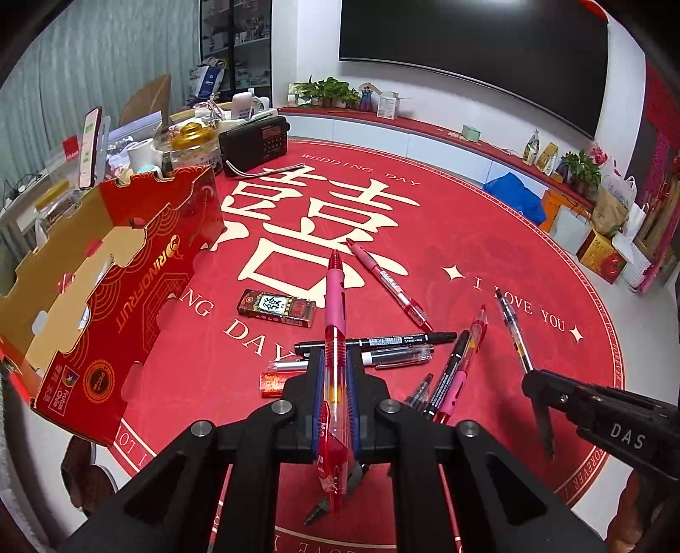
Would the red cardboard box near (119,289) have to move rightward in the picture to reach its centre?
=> Yes
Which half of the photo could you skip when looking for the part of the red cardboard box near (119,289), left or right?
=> Right
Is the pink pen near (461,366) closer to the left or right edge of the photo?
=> Right
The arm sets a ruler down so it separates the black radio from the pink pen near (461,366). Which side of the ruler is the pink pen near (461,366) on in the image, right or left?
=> Right
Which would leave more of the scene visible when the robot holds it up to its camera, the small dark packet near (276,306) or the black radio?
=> The small dark packet
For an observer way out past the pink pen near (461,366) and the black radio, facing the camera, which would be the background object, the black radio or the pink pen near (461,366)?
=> The pink pen
